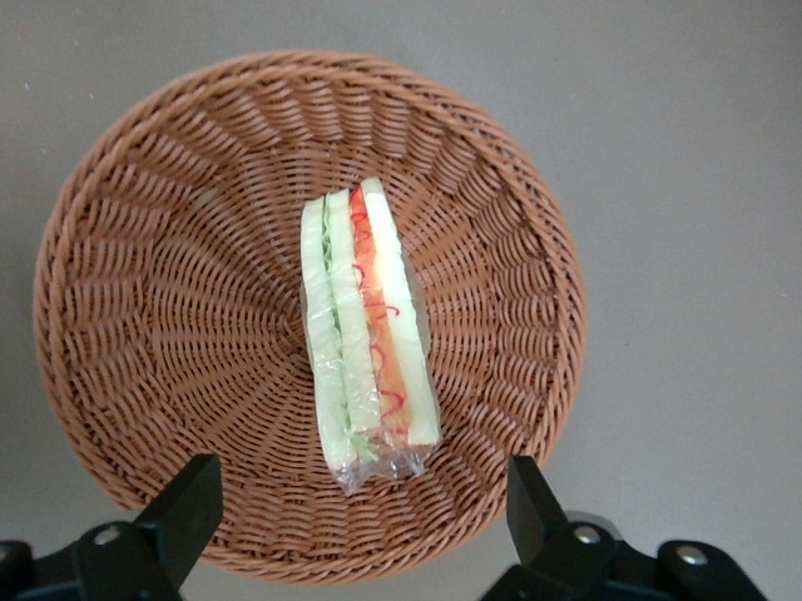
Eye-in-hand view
> Which thirds line could the basket at (164, 287) reach without crossing the centre of the frame: right or left?
A: right
B: left
B: left
> If we cropped this photo down to only its left half, would the part of the basket at (164, 287) still be in it?
A: no
B: yes
B: yes
